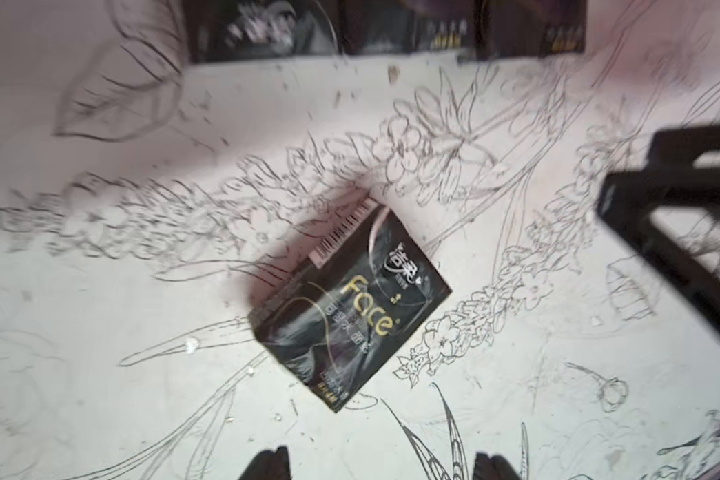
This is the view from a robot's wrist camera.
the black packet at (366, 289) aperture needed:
0.06 meters
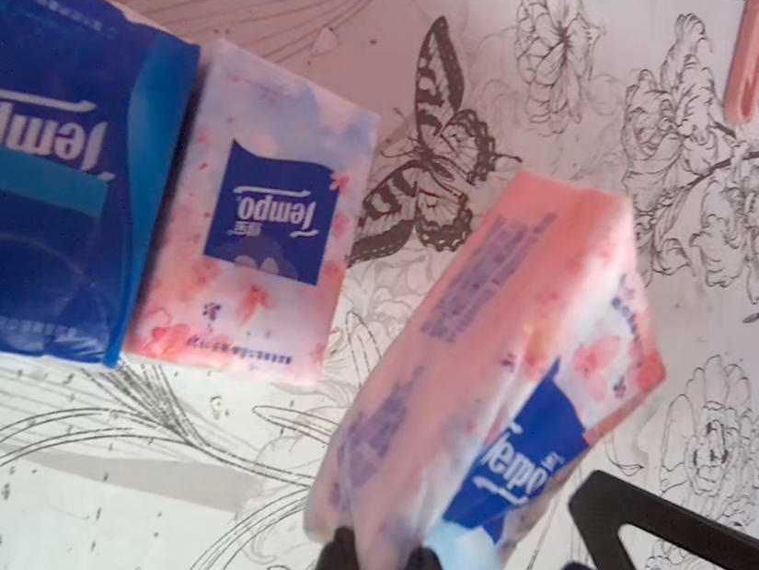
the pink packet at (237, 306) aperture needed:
0.05 meters
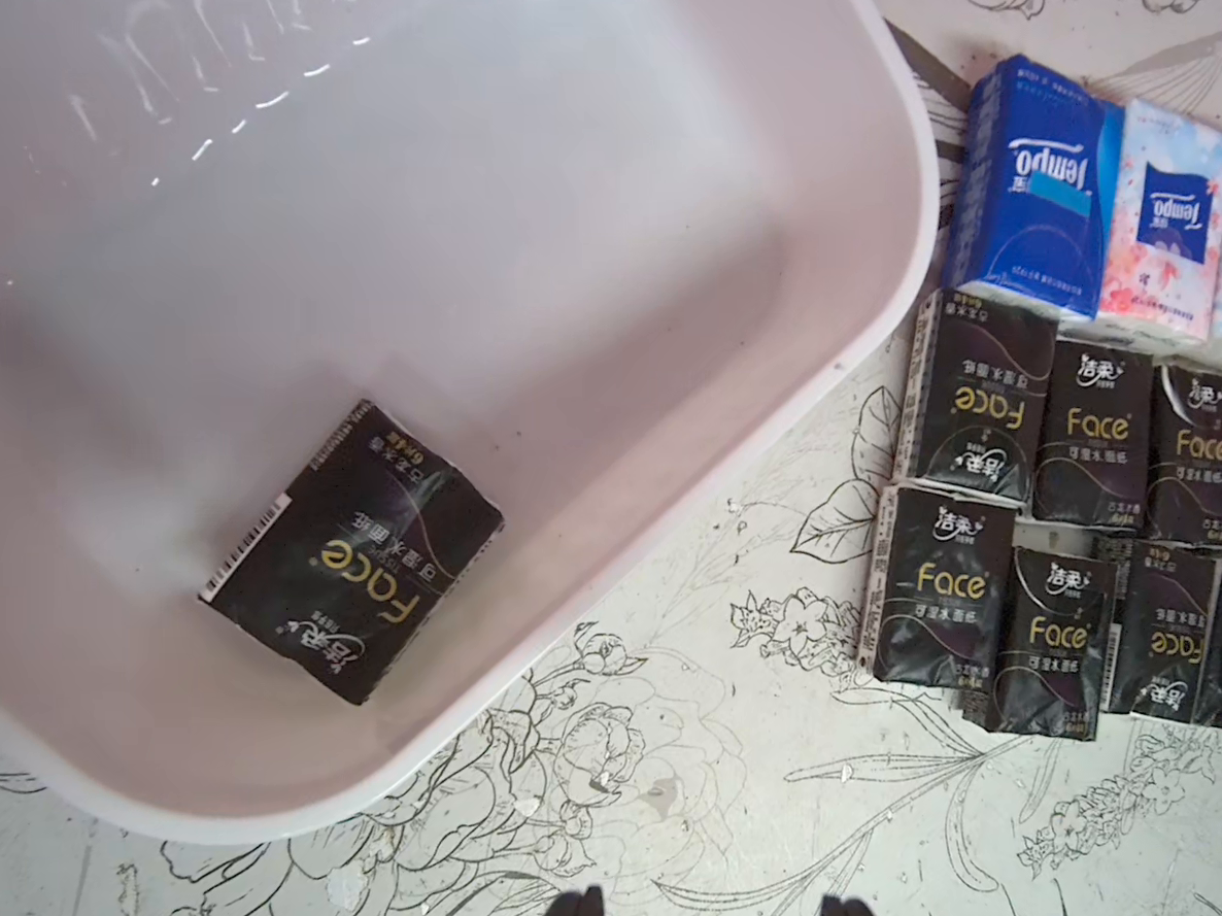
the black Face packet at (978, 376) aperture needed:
0.05 meters
